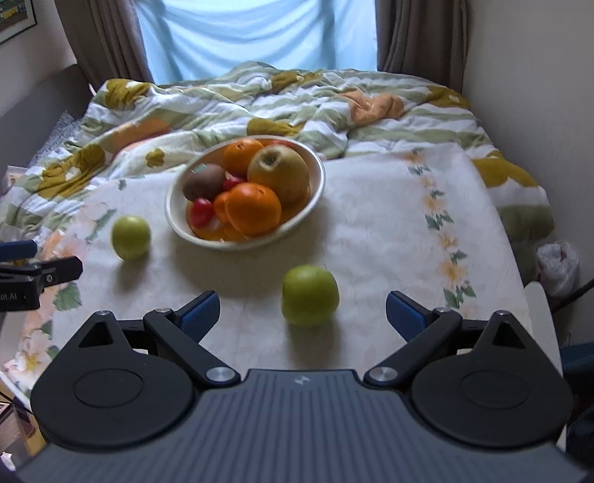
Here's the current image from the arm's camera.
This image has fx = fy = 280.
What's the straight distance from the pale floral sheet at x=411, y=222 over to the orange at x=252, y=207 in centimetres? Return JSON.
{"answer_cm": 17.9}
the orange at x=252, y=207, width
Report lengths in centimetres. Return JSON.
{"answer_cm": 5.2}
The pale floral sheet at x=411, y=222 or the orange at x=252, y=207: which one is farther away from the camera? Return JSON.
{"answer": "pale floral sheet"}
